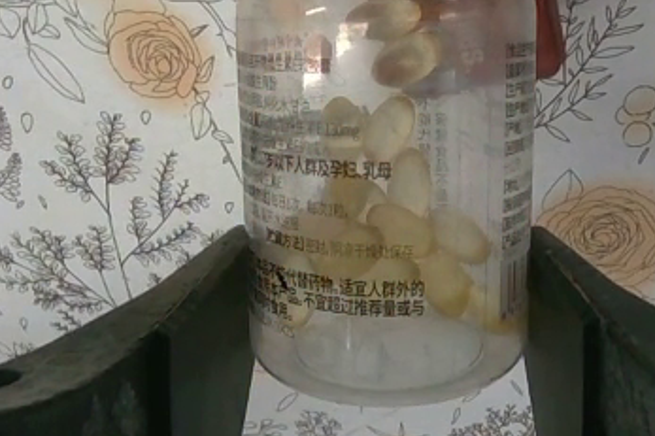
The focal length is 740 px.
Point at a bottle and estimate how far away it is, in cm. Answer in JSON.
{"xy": [387, 8], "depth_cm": 10.6}
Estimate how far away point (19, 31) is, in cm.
20.3
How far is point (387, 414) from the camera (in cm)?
27.5
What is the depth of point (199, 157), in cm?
22.1
